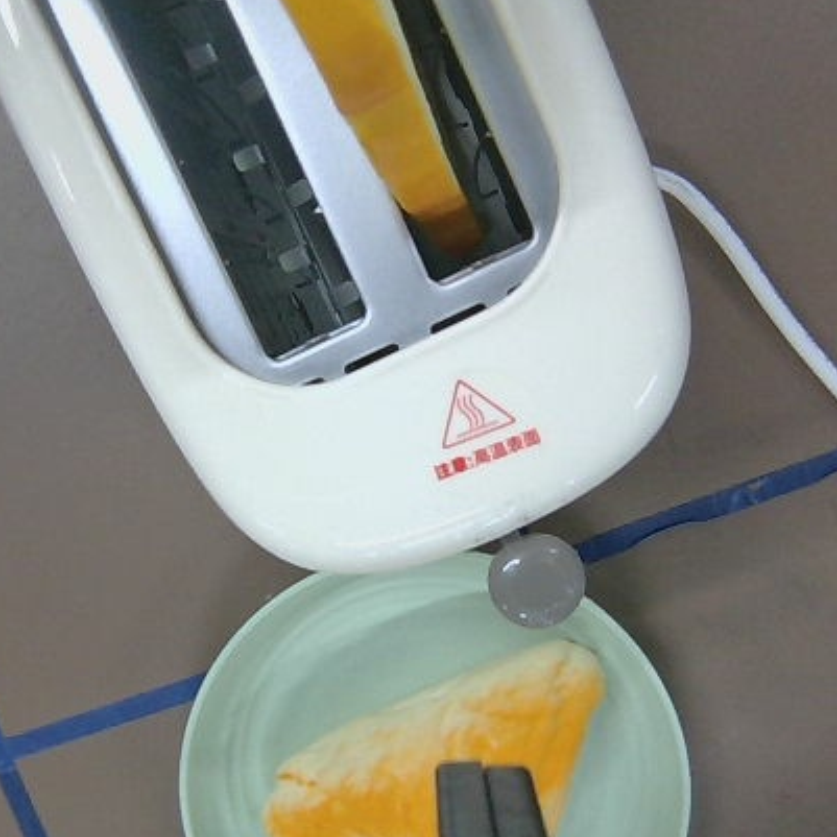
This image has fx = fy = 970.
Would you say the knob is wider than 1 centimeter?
Yep.
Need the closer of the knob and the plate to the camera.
The knob.
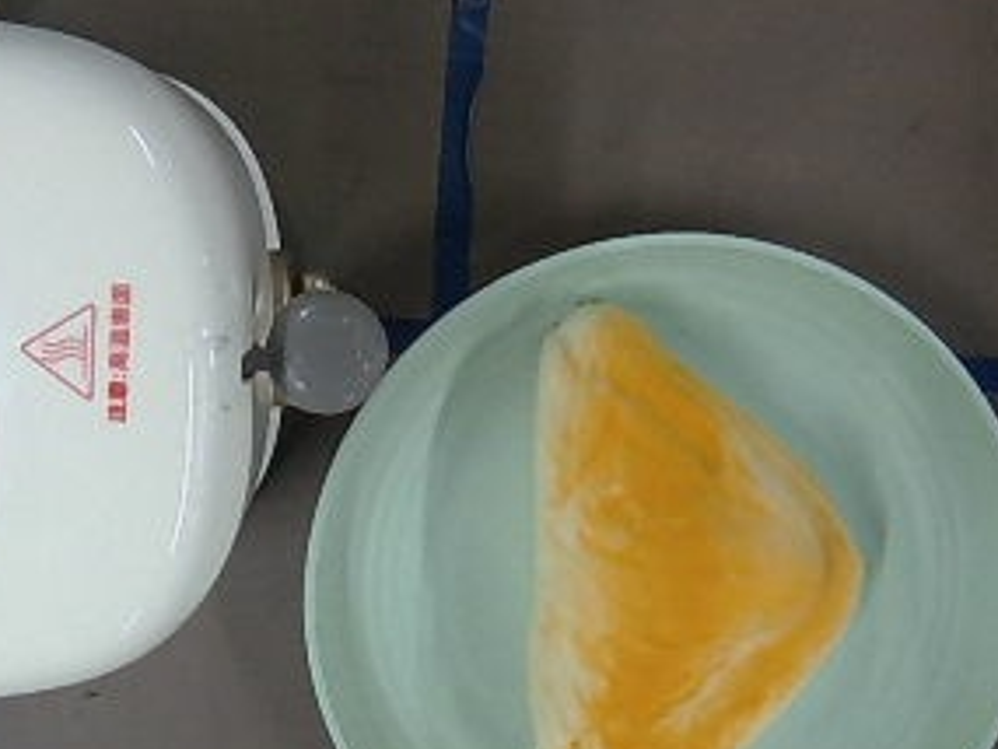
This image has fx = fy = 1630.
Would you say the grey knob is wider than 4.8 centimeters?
Nope.
